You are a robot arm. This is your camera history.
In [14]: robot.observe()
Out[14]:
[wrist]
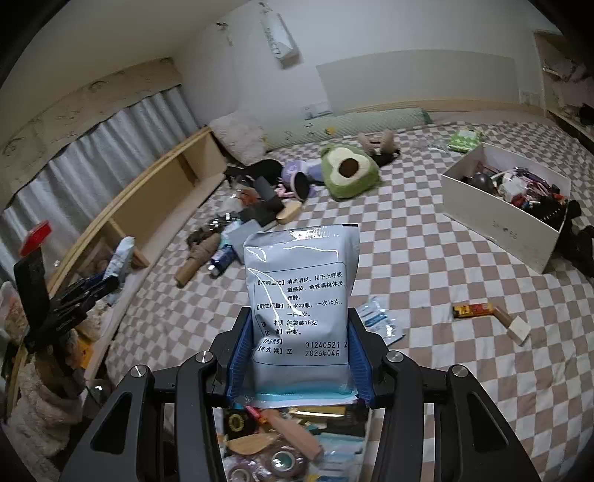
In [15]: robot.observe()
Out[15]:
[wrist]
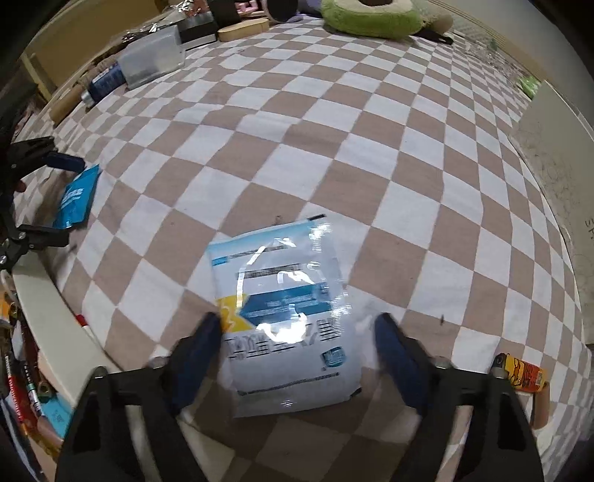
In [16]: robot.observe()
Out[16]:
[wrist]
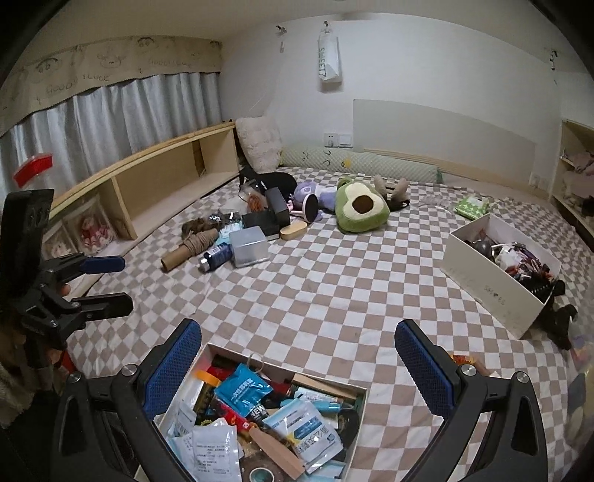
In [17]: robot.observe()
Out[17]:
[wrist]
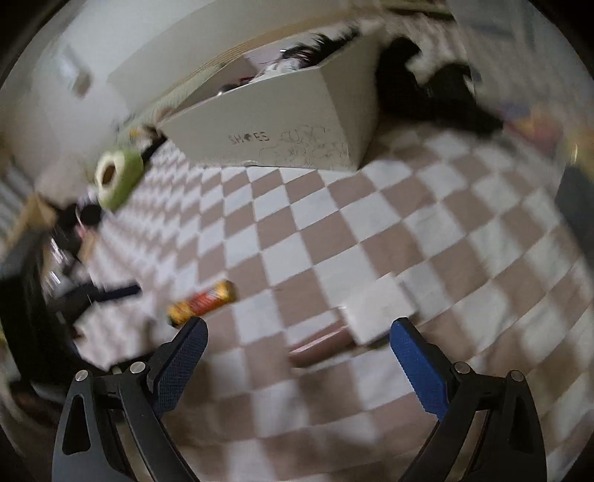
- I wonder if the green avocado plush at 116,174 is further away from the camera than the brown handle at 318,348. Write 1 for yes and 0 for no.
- 1
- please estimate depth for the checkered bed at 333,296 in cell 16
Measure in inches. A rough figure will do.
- Approx. 20 inches.
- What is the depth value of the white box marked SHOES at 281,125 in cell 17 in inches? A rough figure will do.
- Approx. 8 inches.
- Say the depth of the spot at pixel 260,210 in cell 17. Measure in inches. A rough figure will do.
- Approx. 9 inches.
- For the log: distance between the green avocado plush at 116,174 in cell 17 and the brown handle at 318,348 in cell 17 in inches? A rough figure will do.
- Approx. 23 inches.
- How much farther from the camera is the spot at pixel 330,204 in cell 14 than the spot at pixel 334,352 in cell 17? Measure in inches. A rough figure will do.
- 22 inches.
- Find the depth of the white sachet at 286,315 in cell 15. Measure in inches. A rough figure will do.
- Approx. 4 inches.
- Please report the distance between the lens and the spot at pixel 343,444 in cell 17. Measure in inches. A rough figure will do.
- Approx. 4 inches.
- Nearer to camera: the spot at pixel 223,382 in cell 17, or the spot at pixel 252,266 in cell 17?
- The spot at pixel 223,382 in cell 17.
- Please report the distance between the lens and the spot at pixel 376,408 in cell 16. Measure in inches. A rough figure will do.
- Approx. 11 inches.
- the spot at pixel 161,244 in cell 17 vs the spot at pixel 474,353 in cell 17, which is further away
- The spot at pixel 161,244 in cell 17.
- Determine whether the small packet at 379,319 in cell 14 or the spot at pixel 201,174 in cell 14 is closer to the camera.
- The small packet at 379,319 in cell 14.
